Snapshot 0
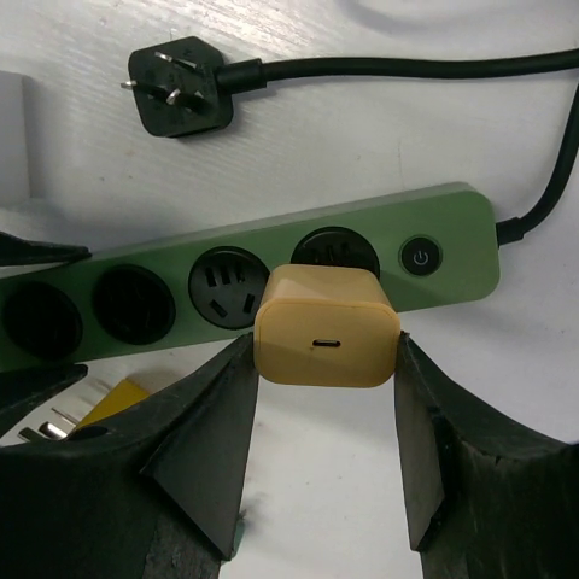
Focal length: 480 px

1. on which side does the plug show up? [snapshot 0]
left
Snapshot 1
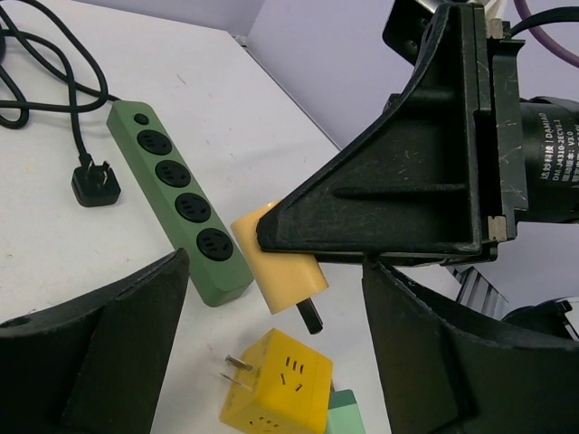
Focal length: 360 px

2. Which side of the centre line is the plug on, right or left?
left
